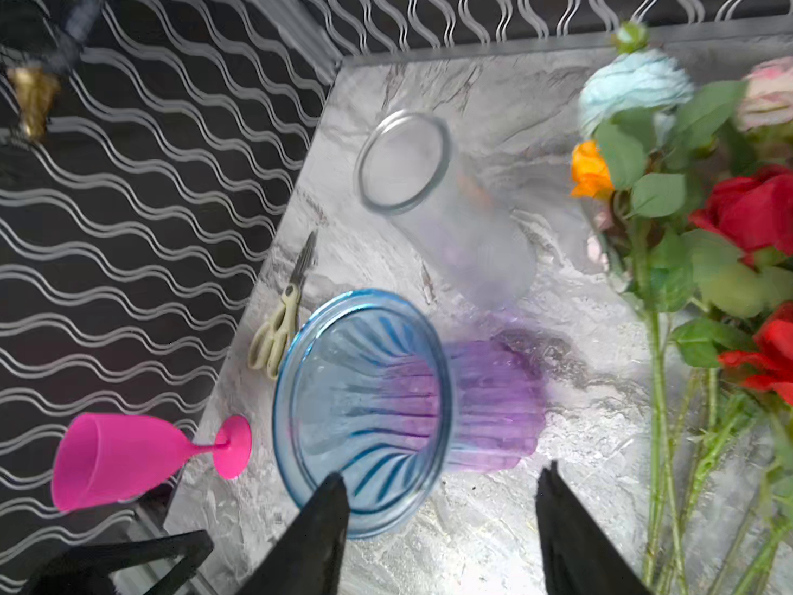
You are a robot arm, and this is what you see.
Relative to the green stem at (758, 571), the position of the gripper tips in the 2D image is higher.
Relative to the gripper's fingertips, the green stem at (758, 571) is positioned 21.4 cm right, 18.1 cm down and 7.3 cm forward.
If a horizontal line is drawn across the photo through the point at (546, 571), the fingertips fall above it.
